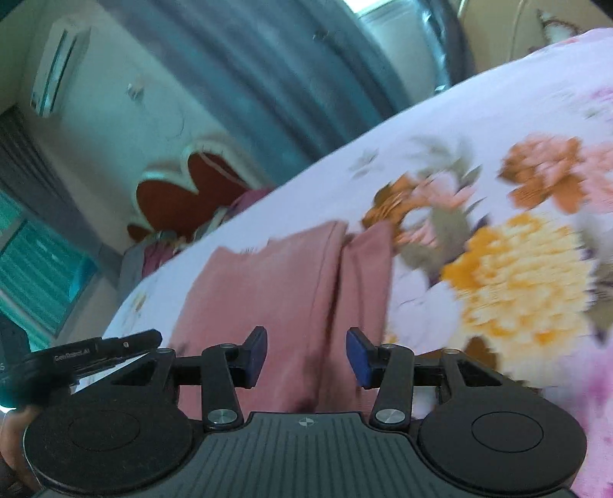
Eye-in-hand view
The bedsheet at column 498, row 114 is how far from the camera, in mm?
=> It's 252 mm away.
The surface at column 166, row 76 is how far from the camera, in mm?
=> It's 1169 mm away.
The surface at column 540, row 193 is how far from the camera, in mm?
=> It's 169 mm away.
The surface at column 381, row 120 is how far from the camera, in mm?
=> It's 1095 mm away.
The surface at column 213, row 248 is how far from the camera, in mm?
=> It's 598 mm away.
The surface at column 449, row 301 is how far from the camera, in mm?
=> It's 185 mm away.
